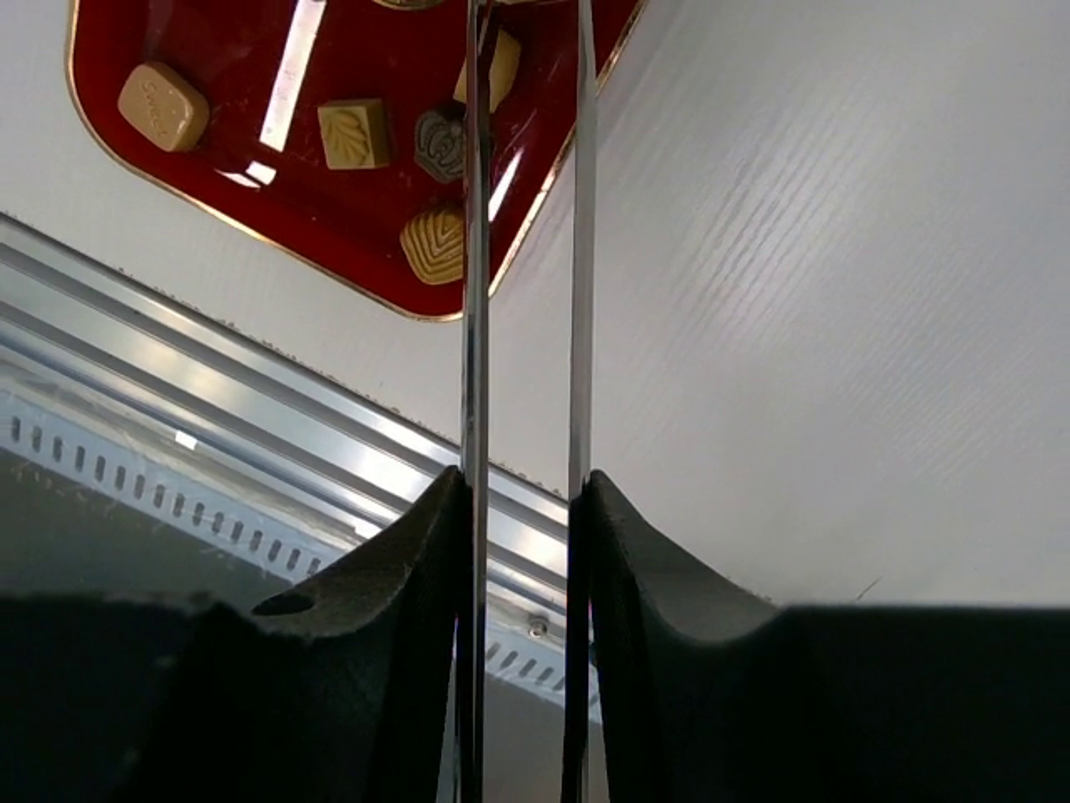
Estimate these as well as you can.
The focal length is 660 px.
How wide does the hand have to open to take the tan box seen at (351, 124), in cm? 2.3 centimetres
